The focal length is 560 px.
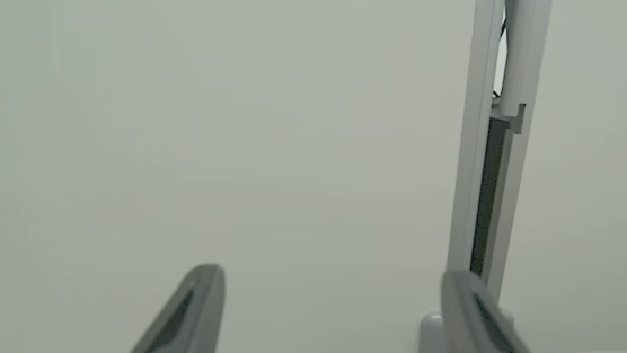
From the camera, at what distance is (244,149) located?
61.2 centimetres

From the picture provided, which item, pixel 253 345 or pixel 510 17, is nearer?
pixel 510 17

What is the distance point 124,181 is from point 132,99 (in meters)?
0.089

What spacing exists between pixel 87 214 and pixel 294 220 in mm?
232

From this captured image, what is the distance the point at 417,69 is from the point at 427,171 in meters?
0.112

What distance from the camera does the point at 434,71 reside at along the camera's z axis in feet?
1.954

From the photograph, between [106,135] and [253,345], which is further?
[253,345]

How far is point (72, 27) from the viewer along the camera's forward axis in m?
0.576

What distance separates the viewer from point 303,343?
67.8cm

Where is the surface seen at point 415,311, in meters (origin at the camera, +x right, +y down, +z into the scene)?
(0.127, 0.169, 0.671)

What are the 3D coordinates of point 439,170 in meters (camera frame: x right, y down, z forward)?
(0.142, -0.006, 0.624)

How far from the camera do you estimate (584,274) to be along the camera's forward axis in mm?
669

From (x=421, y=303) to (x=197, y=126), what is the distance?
338mm

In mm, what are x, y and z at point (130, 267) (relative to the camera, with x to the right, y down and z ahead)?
(-214, 107, 644)

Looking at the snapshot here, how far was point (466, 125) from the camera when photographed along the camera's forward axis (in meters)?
0.611

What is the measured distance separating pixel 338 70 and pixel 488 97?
16.5cm

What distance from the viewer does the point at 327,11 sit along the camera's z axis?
57.8 cm

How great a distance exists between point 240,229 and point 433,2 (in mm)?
317

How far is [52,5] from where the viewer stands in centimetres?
57.1

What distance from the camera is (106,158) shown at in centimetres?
61.1
